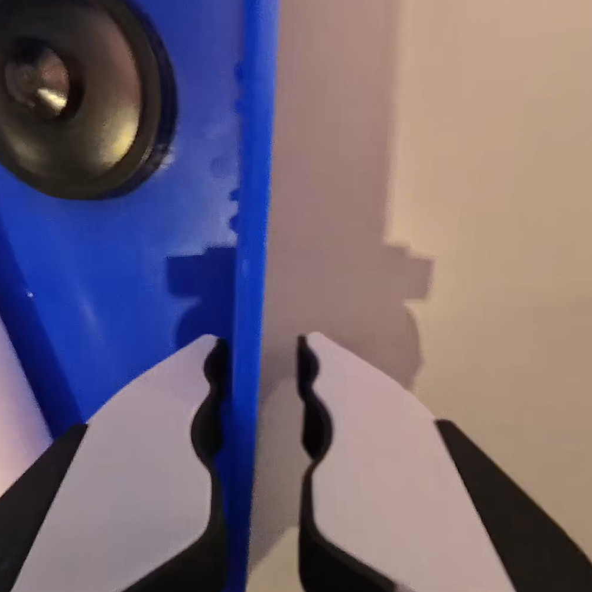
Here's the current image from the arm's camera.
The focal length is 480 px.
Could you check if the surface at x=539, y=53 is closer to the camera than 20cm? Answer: yes
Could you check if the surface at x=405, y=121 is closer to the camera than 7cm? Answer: no
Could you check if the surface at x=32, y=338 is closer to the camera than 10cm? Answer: no
